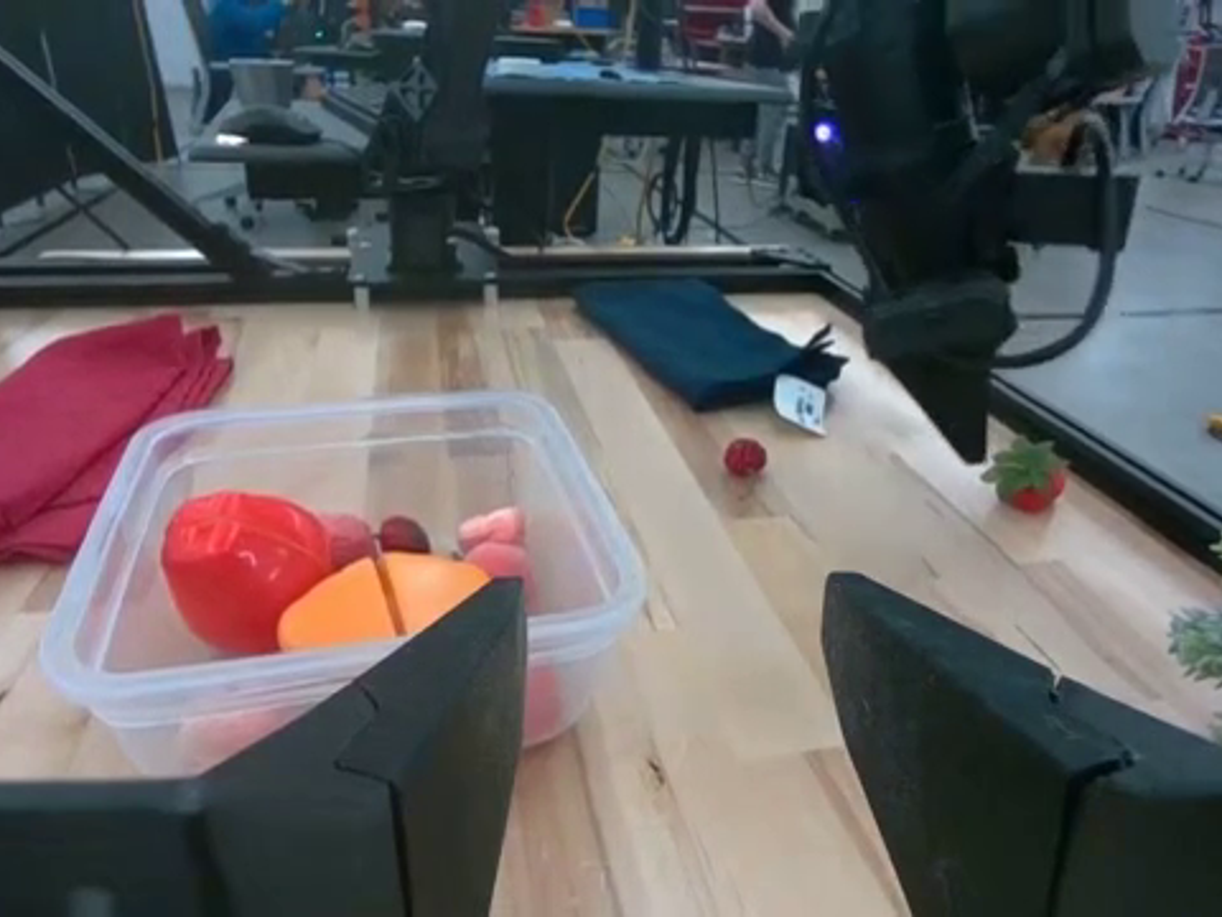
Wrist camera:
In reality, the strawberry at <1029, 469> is 3.7 cm wide.
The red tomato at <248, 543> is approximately 5.2 cm in width.
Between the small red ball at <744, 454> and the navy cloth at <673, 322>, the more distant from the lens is the navy cloth.
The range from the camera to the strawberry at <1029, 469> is 43.7 cm.
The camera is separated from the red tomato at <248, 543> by 29.0 cm.
